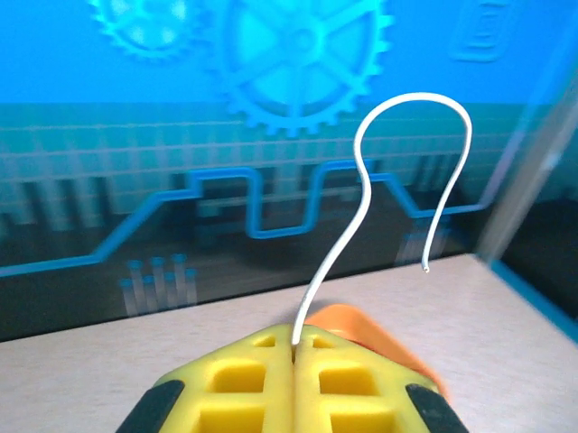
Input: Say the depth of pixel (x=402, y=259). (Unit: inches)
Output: 34.1 in
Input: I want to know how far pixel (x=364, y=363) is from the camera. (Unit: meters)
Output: 0.070 m
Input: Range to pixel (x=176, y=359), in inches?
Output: 23.5 in
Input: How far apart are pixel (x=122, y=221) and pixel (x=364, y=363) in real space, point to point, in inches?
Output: 21.9 in
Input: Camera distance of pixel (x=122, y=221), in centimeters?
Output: 55.1 cm
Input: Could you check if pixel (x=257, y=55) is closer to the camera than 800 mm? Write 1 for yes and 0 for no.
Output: 1
